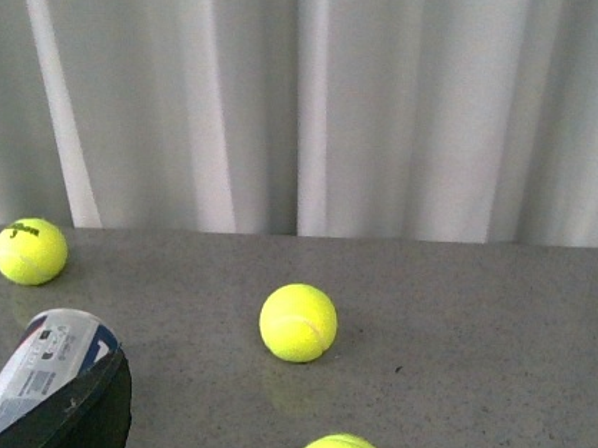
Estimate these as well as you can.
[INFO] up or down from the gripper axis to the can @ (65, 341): Down.
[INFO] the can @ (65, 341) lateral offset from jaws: 19.2 centimetres to the left.
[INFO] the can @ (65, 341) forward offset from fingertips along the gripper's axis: 24.9 centimetres.
